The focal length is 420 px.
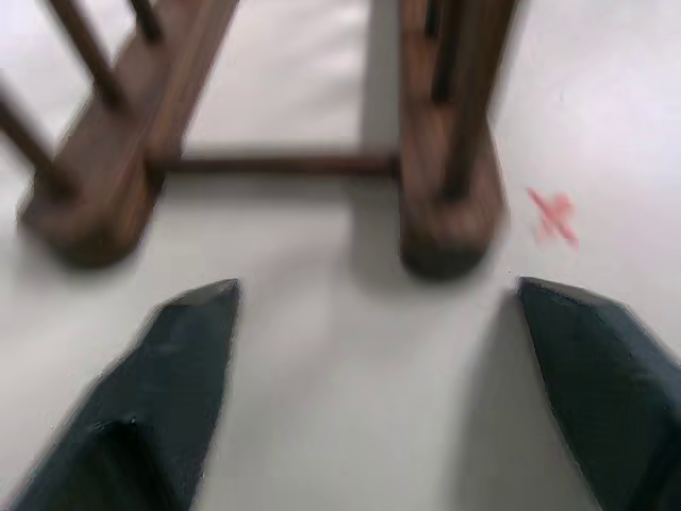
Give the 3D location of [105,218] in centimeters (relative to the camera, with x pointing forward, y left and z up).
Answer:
(10.3, 5.8, 1.0)

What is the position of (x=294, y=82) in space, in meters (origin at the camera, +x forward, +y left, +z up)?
(0.145, 0.016, 0.061)

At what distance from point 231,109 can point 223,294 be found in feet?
0.250

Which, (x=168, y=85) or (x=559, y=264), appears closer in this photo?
(x=559, y=264)

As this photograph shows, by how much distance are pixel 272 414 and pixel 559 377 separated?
0.058 m

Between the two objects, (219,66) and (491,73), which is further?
(219,66)

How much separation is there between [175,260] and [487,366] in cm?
8.0

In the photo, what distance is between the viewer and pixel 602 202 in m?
0.108

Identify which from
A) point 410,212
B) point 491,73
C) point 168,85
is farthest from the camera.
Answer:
point 168,85

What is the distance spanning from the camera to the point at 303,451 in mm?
81

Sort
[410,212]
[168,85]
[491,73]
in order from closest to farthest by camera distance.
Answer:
[491,73] < [410,212] < [168,85]

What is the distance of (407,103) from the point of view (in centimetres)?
11.3

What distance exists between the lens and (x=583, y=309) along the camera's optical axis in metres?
0.076

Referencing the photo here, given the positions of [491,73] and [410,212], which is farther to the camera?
[410,212]

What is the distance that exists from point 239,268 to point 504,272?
65mm

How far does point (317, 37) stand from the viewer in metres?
0.159

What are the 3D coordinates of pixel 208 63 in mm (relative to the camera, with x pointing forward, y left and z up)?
(154, 49, 72)

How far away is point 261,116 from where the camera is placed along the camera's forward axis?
0.137 m

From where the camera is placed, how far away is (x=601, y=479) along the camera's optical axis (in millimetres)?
69

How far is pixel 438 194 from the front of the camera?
9.6 cm

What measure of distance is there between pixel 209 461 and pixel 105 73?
0.109 meters

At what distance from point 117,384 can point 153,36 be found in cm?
13.0

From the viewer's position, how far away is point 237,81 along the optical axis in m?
0.150
